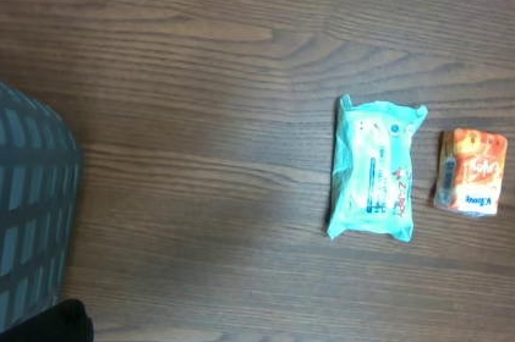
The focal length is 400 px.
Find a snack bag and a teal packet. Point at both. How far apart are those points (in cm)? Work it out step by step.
Snack bag: at (471, 164), depth ~ 35.4 cm
Teal packet: at (379, 123), depth ~ 35.3 cm
Gap across the image ~ 9.0 cm
Depth gap = 35.4 - 35.3 = 0.1 cm
Distance = sqrt(gap across the image**2 + depth gap**2) = sqrt(9.0**2 + 0.1**2) = 9.0 cm
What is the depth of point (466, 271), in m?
0.396
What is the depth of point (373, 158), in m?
0.355
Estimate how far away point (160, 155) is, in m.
0.358
